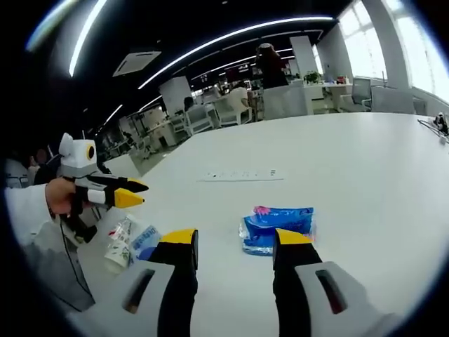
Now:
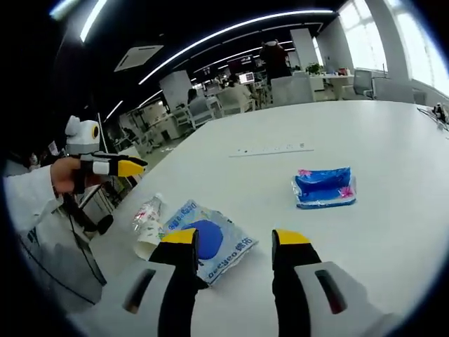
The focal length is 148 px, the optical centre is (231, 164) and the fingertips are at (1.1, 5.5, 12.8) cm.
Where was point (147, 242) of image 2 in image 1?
[112, 260]
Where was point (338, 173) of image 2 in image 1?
[300, 216]
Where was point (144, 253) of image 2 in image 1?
[111, 267]
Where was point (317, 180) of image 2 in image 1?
[269, 225]
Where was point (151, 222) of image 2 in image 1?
[119, 241]
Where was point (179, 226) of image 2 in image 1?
[141, 248]
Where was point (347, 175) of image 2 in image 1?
[307, 222]
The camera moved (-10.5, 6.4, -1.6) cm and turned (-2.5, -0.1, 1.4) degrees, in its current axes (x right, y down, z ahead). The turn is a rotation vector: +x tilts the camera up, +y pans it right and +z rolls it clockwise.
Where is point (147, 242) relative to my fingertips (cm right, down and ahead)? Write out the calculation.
Match in image 1: (112, 260)
Lens distortion: too large to triangulate
Depth ≈ 22.1 cm
Right of the camera ≈ -16.1 cm
Down from the camera ≈ 15.0 cm
Offset = (right, down, depth) - fingertips = (-16.1, 15.0, 22.1) - (1.1, 5.5, 12.8) = (-17.2, 9.5, 9.3) cm
Between the fingers? no
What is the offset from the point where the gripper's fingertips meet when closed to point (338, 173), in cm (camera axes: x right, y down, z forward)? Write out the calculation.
Match in image 1: (300, 216)
Lens distortion: too large to triangulate
Depth ≈ 24.5 cm
Right of the camera ≈ 21.8 cm
Down from the camera ≈ 1.8 cm
Offset = (right, down, depth) - fingertips = (21.8, 1.8, 24.5) - (1.1, 5.5, 12.8) = (20.7, -3.7, 11.7) cm
Between the fingers? no
